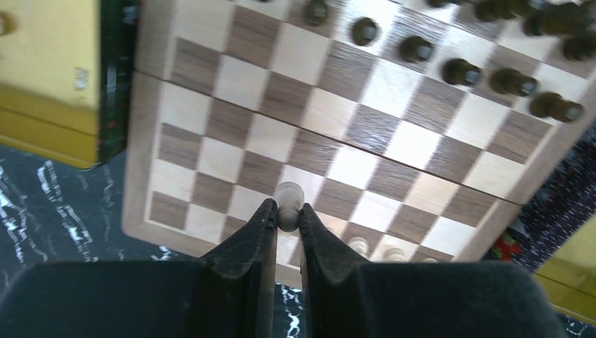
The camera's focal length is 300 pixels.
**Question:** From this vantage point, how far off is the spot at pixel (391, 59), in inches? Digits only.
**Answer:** 7.2

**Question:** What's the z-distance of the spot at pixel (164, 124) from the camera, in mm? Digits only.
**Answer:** 214

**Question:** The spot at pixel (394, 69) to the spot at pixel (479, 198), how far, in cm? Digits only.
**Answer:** 11.5

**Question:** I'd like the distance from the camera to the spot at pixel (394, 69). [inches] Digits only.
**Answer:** 7.3

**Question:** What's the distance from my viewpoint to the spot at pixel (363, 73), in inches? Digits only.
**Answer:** 7.4

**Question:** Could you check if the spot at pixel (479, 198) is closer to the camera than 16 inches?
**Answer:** Yes

